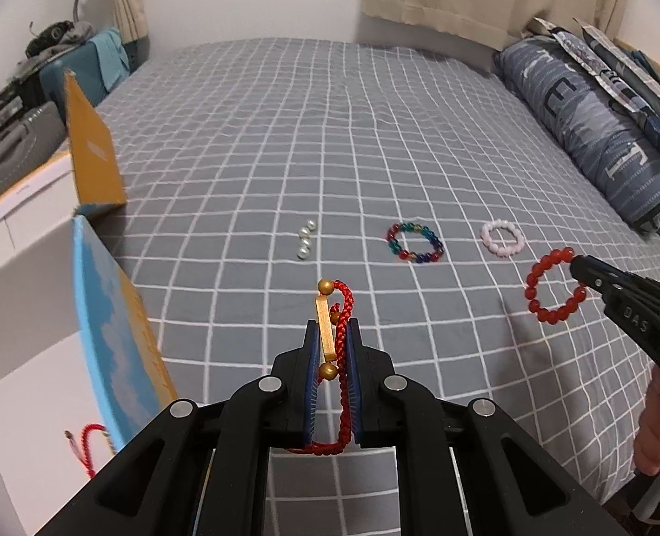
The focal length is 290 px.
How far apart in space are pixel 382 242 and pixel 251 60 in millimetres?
781

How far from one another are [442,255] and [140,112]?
75.1 cm

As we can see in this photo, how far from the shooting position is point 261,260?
288 millimetres

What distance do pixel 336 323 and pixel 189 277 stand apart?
0.21m

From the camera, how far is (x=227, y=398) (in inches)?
8.00

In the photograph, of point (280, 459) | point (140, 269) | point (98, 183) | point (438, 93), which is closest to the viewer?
point (280, 459)

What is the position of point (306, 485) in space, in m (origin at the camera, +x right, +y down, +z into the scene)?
(-0.018, 0.164, 0.169)

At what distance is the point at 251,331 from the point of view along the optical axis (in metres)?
0.24

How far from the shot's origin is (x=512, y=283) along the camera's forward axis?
29.6 centimetres

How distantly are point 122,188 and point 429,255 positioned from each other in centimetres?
42.1

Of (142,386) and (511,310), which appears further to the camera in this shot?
(511,310)

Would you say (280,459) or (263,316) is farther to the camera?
(263,316)

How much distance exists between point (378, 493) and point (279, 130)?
542 millimetres

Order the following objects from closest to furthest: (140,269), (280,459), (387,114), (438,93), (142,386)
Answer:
(142,386), (280,459), (140,269), (387,114), (438,93)

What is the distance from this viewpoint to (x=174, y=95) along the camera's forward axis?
584 millimetres

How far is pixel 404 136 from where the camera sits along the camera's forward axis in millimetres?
503

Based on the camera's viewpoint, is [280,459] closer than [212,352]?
Yes

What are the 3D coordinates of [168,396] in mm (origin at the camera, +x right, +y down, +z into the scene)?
(-123, 99, 178)

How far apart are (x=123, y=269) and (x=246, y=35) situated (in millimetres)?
1016

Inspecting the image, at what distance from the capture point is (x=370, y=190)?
1.250 ft

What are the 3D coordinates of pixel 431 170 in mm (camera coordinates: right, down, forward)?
(168, -162, 435)

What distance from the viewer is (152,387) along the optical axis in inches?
6.12

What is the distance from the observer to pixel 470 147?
524 millimetres
